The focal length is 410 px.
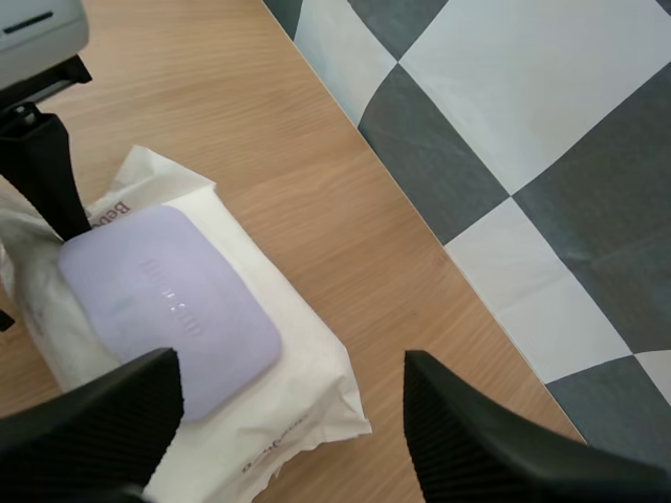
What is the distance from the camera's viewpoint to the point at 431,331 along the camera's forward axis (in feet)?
1.136

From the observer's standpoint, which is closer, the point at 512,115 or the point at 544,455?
the point at 544,455

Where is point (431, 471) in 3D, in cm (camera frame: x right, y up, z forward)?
(2.1, -4.8, 9.0)

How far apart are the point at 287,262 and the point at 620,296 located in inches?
9.89

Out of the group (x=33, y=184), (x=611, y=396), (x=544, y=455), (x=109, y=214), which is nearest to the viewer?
(x=544, y=455)

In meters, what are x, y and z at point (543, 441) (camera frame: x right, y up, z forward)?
(0.034, -0.031, 0.066)

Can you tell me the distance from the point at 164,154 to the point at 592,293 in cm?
35.6

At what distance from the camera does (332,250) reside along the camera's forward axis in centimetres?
34.4

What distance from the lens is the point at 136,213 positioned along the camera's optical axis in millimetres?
217

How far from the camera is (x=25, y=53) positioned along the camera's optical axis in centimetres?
13.2

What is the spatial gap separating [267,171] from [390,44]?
0.160 metres

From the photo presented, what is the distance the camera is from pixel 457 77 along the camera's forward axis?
332mm

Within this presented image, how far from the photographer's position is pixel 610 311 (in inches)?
12.14

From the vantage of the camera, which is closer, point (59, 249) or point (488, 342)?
point (59, 249)

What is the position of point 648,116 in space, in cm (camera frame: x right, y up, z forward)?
(18.3, 8.2, 23.7)

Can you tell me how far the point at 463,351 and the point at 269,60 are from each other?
341 mm

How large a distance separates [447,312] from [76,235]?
11.22 inches

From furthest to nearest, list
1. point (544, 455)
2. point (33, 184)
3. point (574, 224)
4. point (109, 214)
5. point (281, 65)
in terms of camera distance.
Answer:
point (281, 65) → point (574, 224) → point (109, 214) → point (33, 184) → point (544, 455)

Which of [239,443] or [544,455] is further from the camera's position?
[239,443]

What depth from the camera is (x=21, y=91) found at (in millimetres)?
166

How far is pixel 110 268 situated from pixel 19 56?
0.318ft

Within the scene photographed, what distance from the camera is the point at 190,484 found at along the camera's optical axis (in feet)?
0.585

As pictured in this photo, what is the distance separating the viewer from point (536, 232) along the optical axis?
33.3 centimetres
